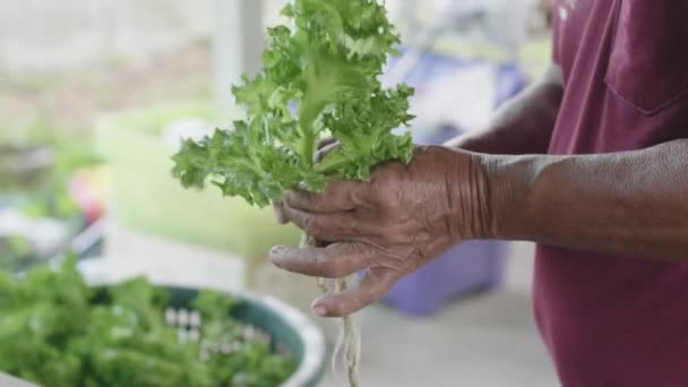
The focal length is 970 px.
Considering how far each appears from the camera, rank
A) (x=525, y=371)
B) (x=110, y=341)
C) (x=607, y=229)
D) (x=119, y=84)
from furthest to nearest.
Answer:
(x=119, y=84)
(x=525, y=371)
(x=110, y=341)
(x=607, y=229)

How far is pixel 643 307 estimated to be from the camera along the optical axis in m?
1.10

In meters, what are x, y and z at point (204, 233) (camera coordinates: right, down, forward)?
(-0.35, 0.10, 2.44)

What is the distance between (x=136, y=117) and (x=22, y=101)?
115 centimetres

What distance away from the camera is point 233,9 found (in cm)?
270

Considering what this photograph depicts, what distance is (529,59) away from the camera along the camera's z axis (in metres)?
4.02

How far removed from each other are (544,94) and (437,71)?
2.00 m

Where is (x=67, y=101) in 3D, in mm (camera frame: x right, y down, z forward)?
(-1068, -356, 3744)

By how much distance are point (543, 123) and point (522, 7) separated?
2345mm

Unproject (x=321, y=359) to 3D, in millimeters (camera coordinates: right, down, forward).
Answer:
(-37, 281, 1643)

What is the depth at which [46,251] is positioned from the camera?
119 inches

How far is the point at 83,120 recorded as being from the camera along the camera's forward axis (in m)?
3.77

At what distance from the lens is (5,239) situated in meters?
2.95

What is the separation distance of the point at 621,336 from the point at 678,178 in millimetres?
310

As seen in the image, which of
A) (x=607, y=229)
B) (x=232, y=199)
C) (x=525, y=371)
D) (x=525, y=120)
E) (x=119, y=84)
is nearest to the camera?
(x=607, y=229)

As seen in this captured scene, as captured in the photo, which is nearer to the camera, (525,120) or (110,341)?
(525,120)

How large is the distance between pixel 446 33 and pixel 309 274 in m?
2.67

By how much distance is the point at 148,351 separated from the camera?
1663 mm

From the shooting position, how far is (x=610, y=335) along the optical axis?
1.14m

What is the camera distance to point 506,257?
3486 mm

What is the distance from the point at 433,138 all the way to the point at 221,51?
0.70 m

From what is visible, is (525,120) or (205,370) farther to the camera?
(205,370)

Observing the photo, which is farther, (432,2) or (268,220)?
(432,2)
